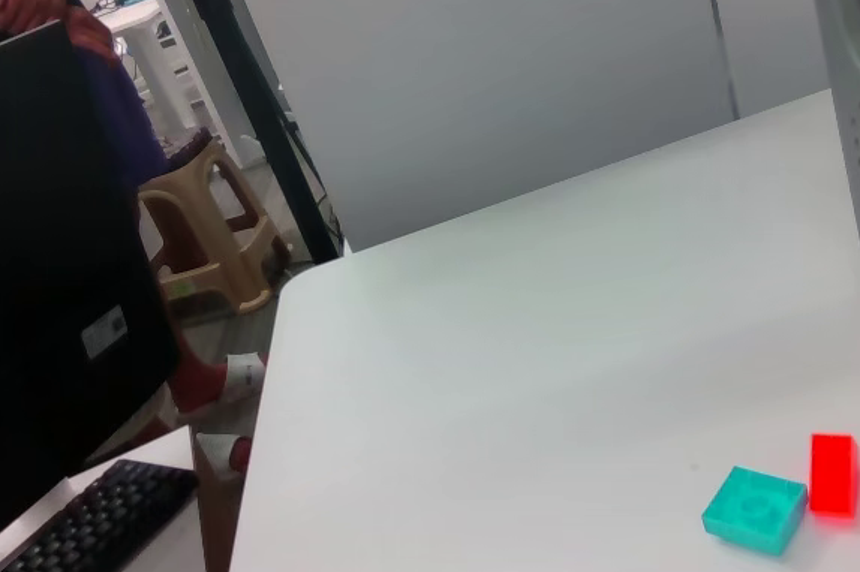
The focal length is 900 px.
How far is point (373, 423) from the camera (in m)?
0.521
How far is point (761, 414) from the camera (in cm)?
42.5
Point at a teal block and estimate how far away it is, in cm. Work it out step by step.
Position in the image: (755, 512)
Edges: (742, 545), (765, 474)
Size in the image = sqrt((765 - 742)^2 + (545 - 474)^2) = 75 px
Real size ≈ 3.1 cm
Depth = focal length * real size / size in the image = 900 * 3.1 / 75 = 37.2 cm
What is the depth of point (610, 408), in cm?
46.4
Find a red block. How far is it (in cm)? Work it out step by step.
Position in the image: (832, 449)
Edges: (832, 513), (836, 434)
Size in the image = sqrt((836 - 832)^2 + (513 - 434)^2) = 79 px
Real size ≈ 3.1 cm
Depth = focal length * real size / size in the image = 900 * 3.1 / 79 = 35.3 cm
